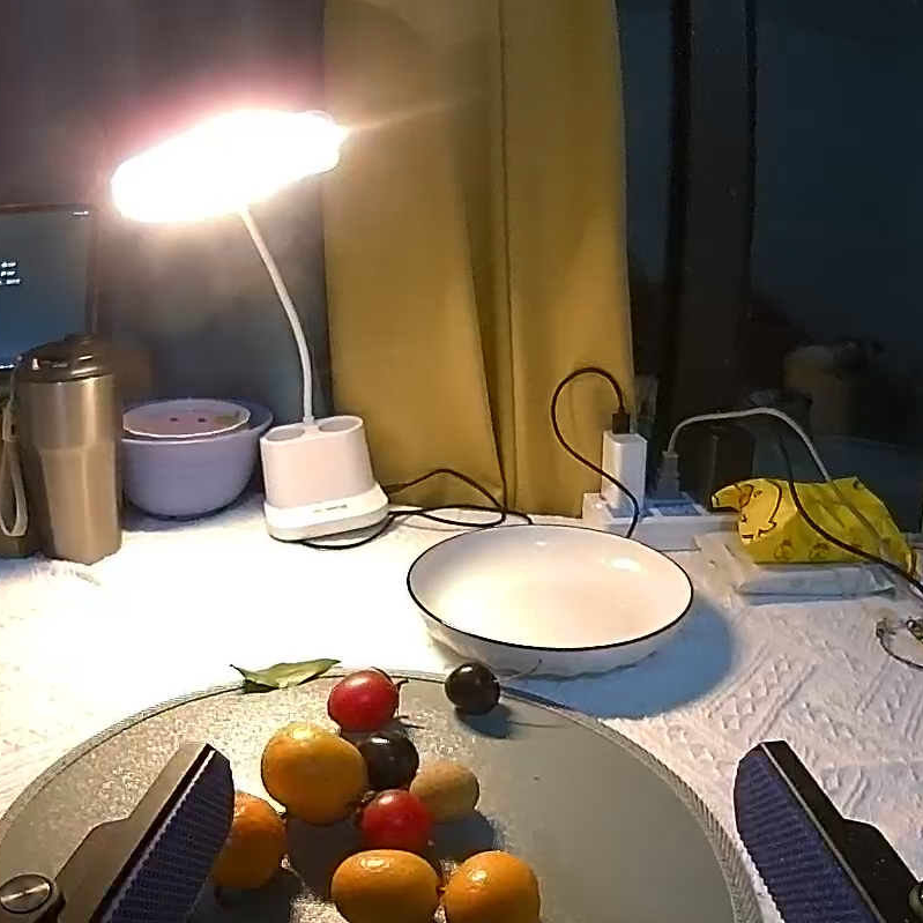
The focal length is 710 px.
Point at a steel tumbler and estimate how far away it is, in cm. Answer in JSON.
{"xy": [67, 455], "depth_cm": 45.8}
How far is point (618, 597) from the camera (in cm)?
47.3
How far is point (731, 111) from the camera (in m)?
0.519
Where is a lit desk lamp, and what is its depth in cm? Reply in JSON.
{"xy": [319, 490], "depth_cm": 59.7}
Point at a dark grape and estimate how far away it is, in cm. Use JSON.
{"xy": [388, 758], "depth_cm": 29.5}
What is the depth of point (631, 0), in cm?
48.6
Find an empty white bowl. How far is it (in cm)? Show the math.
Location: (550, 600)
Opposite edges: (411, 599), (694, 599)
Size in the image = 694 - 411 = 283 px
Actual size: about 17.6 cm
Depth = focal length * actual size / size in the image = 710 * 17.6 / 283 = 44.2 cm
